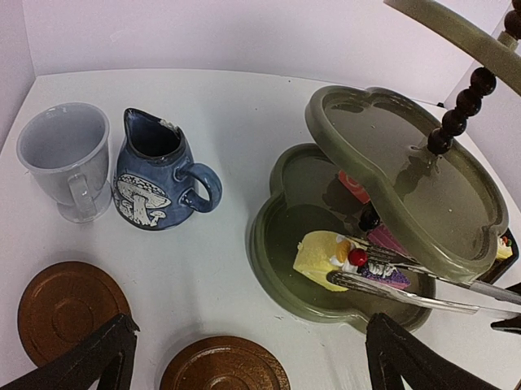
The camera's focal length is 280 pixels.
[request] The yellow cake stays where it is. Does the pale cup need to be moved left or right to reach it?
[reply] right
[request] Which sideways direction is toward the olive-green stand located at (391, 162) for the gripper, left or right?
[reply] right
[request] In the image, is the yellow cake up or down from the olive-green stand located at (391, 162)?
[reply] down
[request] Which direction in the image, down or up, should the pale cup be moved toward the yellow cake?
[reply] down
